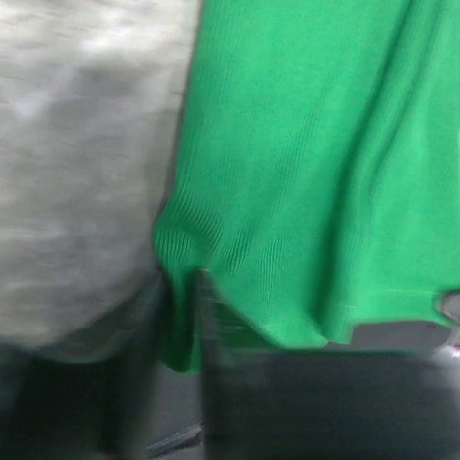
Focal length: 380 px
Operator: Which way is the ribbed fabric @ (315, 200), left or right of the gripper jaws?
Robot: In this image, the ribbed fabric @ (315, 200) sits on the gripper's right.
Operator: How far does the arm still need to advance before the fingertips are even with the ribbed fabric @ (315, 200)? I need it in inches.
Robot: Only counting the approach direction, the ribbed fabric @ (315, 200) is forward of the fingertip plane by 1.6 in.
